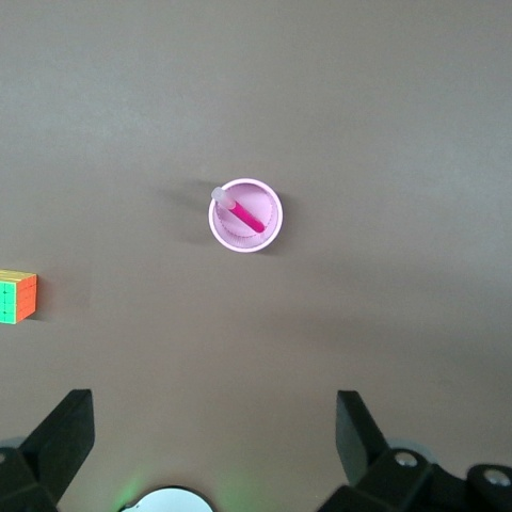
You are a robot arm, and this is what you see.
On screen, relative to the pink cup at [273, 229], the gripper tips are lower.
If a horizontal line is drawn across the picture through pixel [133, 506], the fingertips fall above it.
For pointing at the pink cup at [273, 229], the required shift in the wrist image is up.
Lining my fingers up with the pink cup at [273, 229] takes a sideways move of 49 millimetres to the right.
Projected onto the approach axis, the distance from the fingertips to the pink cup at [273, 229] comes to 355 millimetres.
